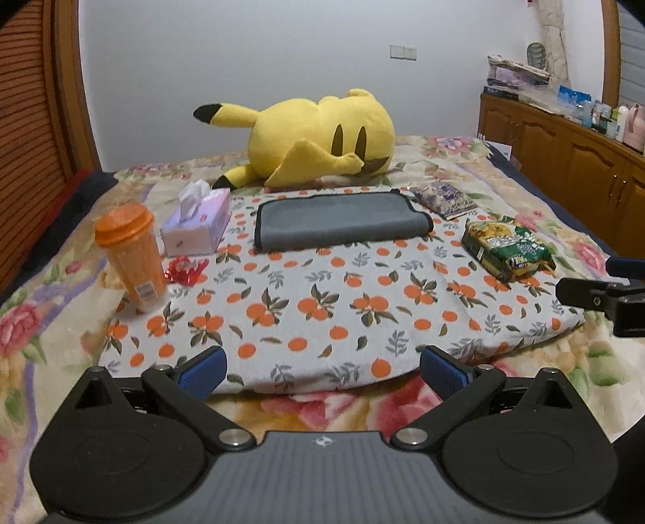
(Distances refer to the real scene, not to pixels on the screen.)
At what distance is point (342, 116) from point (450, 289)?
52.4 centimetres

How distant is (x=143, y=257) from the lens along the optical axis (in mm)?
314

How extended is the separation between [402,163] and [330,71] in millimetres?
1076

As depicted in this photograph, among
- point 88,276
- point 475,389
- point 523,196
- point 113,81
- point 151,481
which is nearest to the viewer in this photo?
point 151,481

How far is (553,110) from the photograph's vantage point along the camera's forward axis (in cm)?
100.6

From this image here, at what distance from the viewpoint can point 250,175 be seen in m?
0.750

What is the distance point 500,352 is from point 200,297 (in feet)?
1.304

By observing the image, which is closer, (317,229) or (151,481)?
(151,481)

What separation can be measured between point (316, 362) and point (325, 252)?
0.204 meters

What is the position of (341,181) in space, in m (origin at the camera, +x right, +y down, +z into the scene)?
(0.041, -0.252, 0.742)

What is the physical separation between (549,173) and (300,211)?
55.68 inches

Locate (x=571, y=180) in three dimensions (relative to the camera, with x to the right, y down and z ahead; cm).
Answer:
(117.4, -47.3, 101.3)

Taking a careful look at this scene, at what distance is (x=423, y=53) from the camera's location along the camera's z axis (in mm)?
1369

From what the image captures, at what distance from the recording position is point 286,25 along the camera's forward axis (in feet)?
3.951

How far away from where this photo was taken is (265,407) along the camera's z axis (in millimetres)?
285

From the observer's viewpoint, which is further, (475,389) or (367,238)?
(367,238)

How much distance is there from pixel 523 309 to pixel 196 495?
0.429 m

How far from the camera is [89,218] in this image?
56.9 centimetres

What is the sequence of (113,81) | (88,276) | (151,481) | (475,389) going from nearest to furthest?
1. (151,481)
2. (475,389)
3. (88,276)
4. (113,81)

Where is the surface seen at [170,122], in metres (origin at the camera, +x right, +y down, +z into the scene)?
(-0.921, -0.935, 1.431)

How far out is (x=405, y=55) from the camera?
1381 mm

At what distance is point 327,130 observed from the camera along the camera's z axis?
67.6 centimetres
